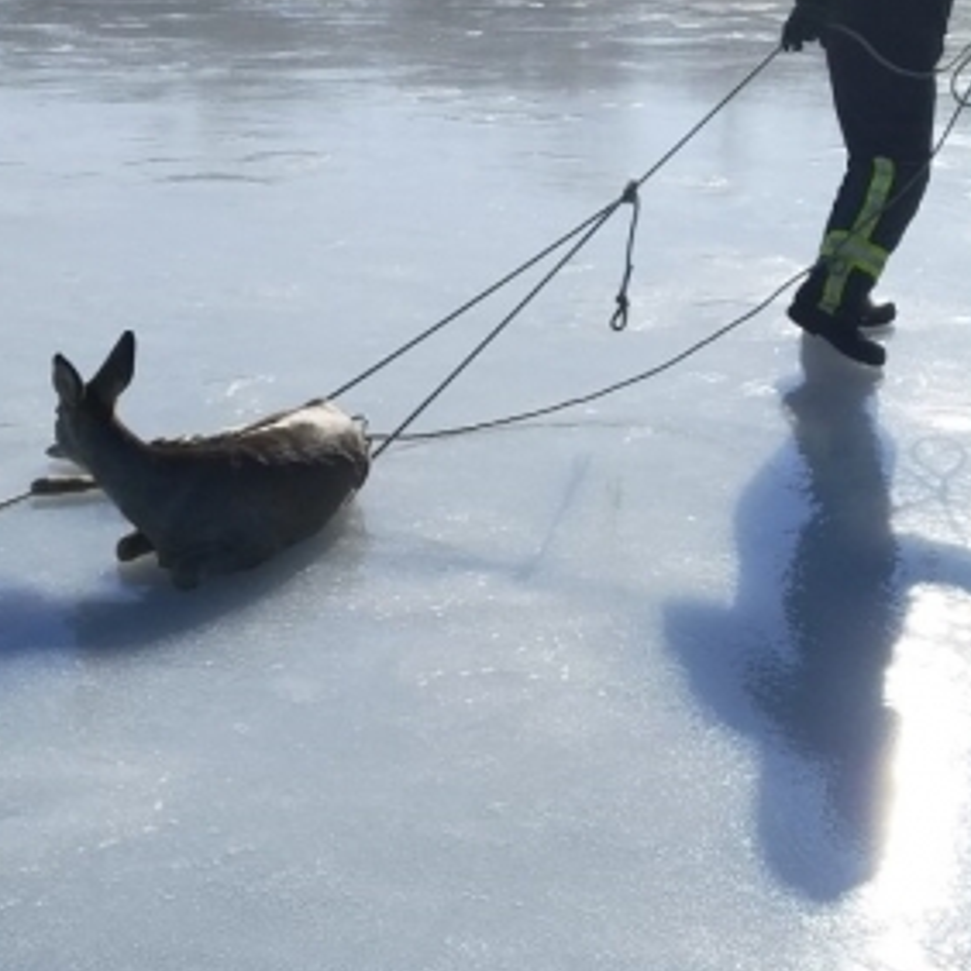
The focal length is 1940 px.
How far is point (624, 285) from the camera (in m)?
3.999
